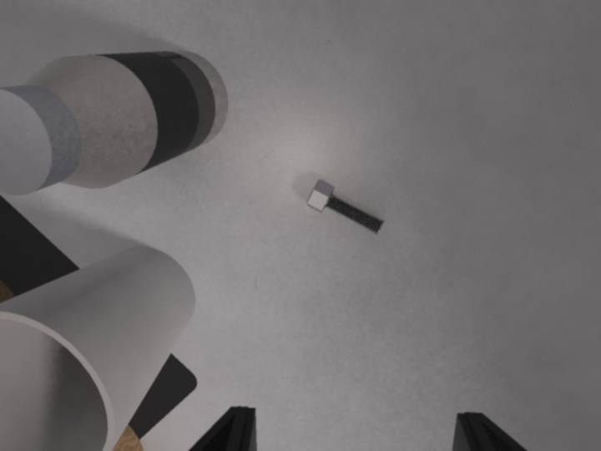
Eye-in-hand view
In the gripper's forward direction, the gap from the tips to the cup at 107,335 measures 7.5 cm.
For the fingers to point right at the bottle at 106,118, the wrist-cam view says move up.
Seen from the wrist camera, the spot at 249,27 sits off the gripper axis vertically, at 8.9 cm up.
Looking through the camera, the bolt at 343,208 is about 23.4 cm away.
